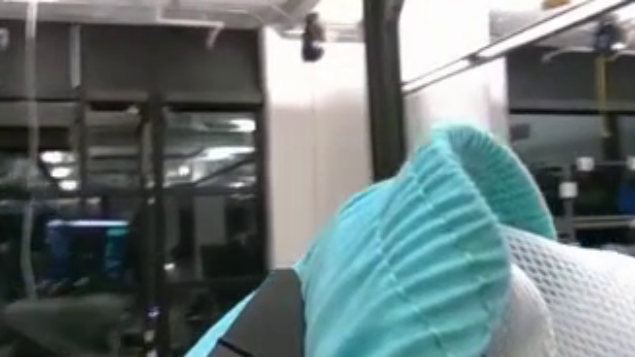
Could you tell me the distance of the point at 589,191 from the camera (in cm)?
530.4

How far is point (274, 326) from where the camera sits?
8.0cm

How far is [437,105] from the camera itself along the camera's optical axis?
4.983 meters

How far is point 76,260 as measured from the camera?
3.455 meters

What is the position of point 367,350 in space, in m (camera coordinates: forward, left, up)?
(0.069, -0.005, -0.019)

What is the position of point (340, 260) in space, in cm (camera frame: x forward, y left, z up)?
(8.4, -0.3, -1.1)

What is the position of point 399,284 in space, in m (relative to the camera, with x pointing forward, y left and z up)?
(0.073, -0.009, -0.012)

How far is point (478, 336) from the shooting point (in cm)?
6.8

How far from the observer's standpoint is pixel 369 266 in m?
0.077

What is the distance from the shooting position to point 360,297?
0.075m

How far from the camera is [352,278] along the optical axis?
0.078 meters

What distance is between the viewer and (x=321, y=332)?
0.077m
